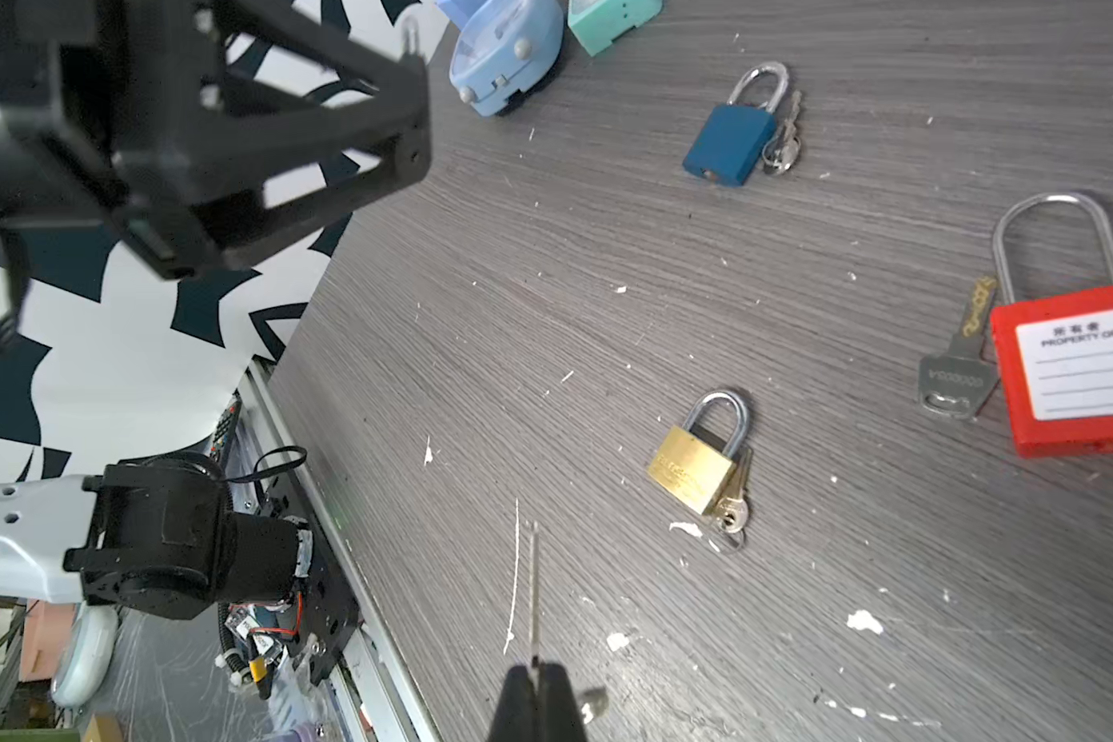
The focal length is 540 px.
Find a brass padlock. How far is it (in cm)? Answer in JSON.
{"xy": [691, 470], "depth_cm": 24.6}
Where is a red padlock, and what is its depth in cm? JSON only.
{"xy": [1095, 380], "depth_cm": 16.0}
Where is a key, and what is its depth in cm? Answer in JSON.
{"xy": [957, 376], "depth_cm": 19.7}
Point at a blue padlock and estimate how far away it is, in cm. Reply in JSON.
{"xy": [739, 127], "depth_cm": 28.2}
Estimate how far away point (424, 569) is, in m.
0.357
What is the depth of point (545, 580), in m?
0.292
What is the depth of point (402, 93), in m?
0.176
